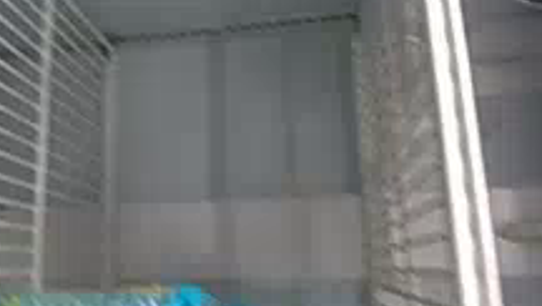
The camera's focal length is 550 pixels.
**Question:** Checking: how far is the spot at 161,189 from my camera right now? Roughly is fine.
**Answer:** The depth is 0.61 metres.

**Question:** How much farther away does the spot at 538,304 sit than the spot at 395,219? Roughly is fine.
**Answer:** 0.13 metres more distance.

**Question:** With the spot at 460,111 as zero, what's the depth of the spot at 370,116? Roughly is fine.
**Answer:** Around 0.30 metres, I think.

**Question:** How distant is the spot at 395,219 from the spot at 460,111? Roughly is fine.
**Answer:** Just about 0.20 metres.

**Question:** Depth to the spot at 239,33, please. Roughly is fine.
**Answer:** 0.62 metres or so.

